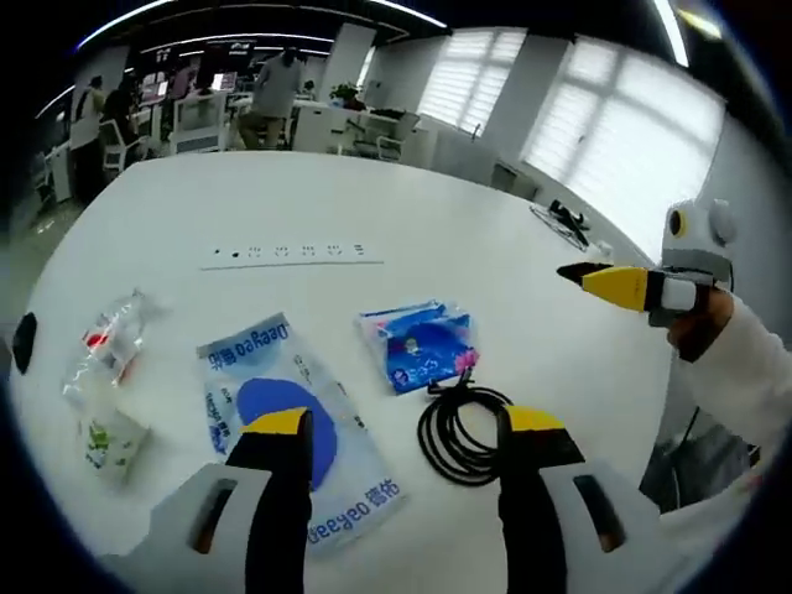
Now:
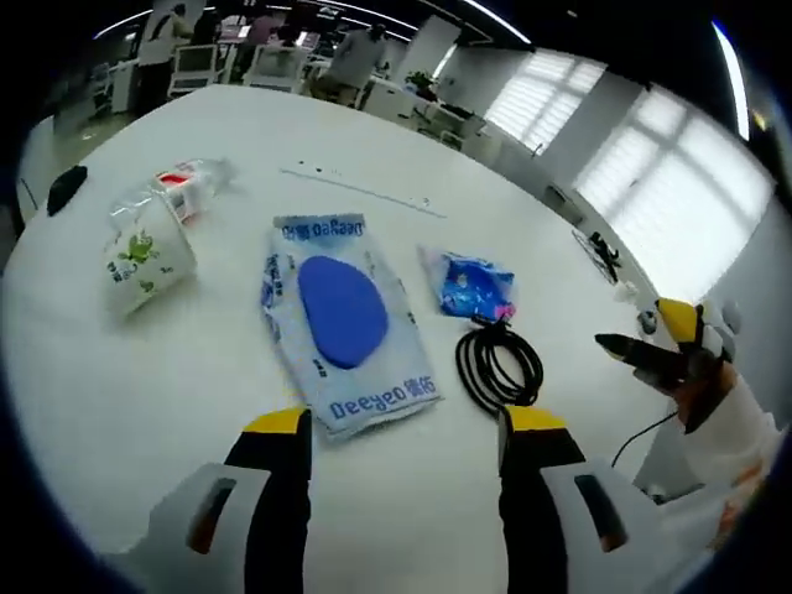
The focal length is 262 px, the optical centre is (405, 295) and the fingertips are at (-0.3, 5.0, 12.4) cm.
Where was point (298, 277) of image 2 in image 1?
[239, 411]
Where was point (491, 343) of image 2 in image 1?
[455, 407]
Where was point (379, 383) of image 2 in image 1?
[341, 501]
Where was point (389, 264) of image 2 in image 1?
[324, 362]
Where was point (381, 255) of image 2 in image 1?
[313, 355]
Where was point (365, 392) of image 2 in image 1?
[331, 514]
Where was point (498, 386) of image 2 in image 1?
[467, 455]
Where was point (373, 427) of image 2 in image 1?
[344, 546]
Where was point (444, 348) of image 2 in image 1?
[403, 436]
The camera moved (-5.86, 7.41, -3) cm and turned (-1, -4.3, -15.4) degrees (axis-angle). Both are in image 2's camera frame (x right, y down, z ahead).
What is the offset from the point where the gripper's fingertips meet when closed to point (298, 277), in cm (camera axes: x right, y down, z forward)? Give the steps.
In image 1: (239, 411)
Lens distortion: too large to triangulate
Depth ≈ 22.1 cm
Right of the camera ≈ -9.5 cm
Down from the camera ≈ -1.5 cm
From the fingertips = (right, down, depth) - fingertips = (-9.5, -1.5, 22.1) - (-0.3, 5.0, 12.4) = (-9.2, -6.5, 9.7) cm
Is that point where the fingertips would close? no
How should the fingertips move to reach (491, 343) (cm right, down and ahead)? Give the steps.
In image 1: (455, 407)
Lens distortion: too large to triangulate
Depth ≈ 28.5 cm
Right of the camera ≈ 9.9 cm
Down from the camera ≈ 5.5 cm
From the fingertips = (right, down, depth) - fingertips = (9.9, 5.5, 28.5) - (-0.3, 5.0, 12.4) = (10.2, 0.5, 16.1) cm
Is that point where the fingertips would close? no
